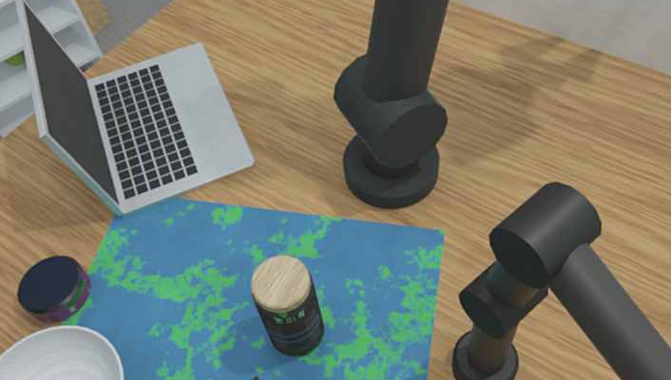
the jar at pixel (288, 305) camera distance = 65.7 centimetres
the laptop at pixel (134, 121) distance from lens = 101.0 centimetres
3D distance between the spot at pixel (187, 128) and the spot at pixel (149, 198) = 13.7 centimetres
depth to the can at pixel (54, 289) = 81.3 centimetres
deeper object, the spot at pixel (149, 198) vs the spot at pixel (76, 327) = the spot at pixel (149, 198)
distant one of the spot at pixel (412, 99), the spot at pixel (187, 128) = the spot at pixel (187, 128)
